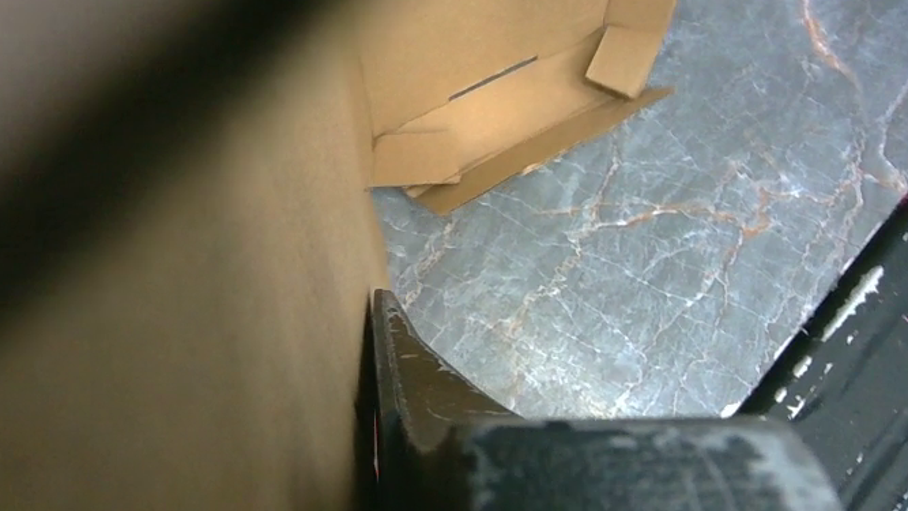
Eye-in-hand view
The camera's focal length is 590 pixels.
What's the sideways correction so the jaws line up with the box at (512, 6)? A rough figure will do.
Close to 6cm right.
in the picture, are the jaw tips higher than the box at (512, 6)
No.
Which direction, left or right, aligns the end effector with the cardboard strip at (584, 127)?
It's right for the cardboard strip at (584, 127).
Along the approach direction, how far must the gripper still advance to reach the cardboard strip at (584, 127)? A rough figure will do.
Around 14cm forward.
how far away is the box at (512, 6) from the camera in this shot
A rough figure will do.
About 25cm from the camera.
